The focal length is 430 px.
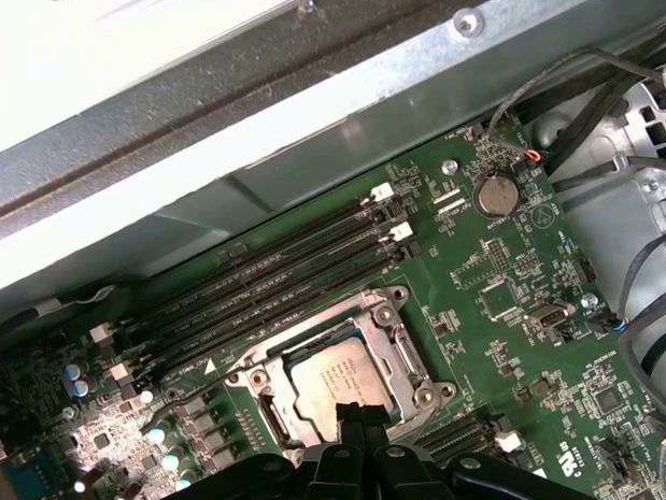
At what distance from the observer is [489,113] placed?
212 mm

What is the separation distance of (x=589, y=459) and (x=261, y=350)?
0.181m

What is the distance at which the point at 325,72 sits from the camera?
67mm

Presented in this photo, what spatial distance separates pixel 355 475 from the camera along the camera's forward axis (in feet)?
0.321

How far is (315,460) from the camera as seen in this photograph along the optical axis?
0.363ft

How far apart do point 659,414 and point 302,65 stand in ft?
0.852

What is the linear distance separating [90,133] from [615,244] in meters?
0.258

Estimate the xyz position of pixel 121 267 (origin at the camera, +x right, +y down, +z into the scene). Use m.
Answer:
(-0.090, 0.007, 0.179)

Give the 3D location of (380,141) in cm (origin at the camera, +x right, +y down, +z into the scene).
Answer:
(1.9, -4.3, 16.9)

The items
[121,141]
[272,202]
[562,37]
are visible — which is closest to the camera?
[121,141]

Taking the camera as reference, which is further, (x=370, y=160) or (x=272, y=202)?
(x=370, y=160)

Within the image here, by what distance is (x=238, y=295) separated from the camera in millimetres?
214

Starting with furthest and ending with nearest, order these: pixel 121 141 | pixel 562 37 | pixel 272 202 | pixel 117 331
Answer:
pixel 117 331, pixel 272 202, pixel 562 37, pixel 121 141

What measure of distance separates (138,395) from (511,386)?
0.622ft

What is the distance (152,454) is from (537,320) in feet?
0.675

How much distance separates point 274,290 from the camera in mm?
214

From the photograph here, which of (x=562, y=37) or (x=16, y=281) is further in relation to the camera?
(x=562, y=37)

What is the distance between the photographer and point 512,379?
0.218 metres

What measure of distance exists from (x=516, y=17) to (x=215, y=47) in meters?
0.048

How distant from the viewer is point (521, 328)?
0.218 metres

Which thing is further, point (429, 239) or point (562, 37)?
point (429, 239)

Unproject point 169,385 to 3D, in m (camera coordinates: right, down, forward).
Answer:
(-0.083, 0.069, 0.214)

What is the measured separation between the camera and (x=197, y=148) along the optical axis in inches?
2.64
